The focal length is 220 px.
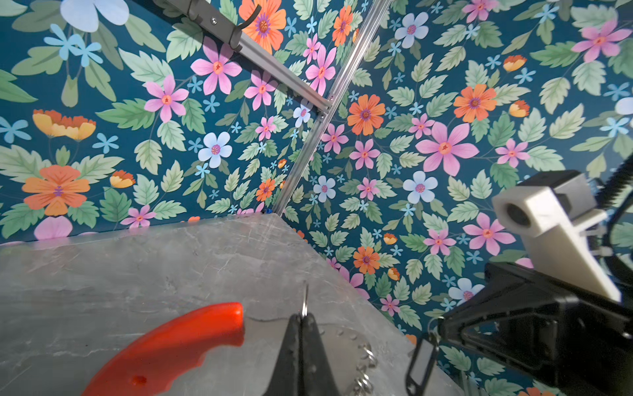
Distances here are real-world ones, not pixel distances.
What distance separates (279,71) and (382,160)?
0.388m

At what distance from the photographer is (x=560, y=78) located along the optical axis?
1.607 ft

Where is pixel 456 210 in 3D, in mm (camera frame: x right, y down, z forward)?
(414, 25, 597)

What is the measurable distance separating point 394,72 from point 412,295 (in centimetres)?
62.8

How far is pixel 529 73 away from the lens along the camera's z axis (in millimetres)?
515

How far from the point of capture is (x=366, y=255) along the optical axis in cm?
72.8

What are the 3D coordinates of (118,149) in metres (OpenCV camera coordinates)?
(-0.316, -0.082, 0.379)

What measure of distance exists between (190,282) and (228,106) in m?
0.351

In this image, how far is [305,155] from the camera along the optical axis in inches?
31.64

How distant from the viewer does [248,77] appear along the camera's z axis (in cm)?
49.1

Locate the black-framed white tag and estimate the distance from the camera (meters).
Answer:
[420, 363], 0.181 meters

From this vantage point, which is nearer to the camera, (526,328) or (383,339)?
(526,328)

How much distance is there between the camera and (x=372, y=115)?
700mm

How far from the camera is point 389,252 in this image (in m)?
0.692

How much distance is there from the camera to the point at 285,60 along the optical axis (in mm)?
536

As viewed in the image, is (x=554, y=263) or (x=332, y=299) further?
(x=332, y=299)

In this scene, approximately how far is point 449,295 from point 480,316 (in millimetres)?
539

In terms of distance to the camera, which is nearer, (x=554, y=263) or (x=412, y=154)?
(x=554, y=263)
